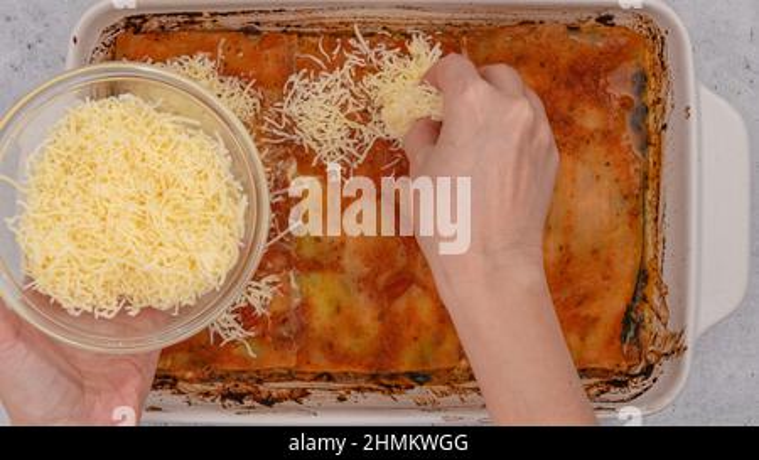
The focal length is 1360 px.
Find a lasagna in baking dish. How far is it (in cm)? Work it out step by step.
Position in the image: (390, 273)
Edges: (167, 349), (658, 177)
Apparent size = sqrt((658 - 167)^2 + (349 - 177)^2) = 520 px
Real size ≈ 31.7 cm
Depth = focal length * real size / apparent size = 1360 * 31.7 / 520 = 82.9 cm
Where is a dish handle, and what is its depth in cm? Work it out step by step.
Position in the image: (722, 209)
Edges: (722, 319), (724, 100)
Apparent size = sqrt((724 - 722)^2 + (319 - 100)^2) = 219 px
Real size ≈ 13.6 cm
Depth = focal length * real size / apparent size = 1360 * 13.6 / 219 = 84.5 cm
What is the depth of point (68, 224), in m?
0.716
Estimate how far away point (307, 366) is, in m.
0.829
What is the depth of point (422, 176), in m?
0.778
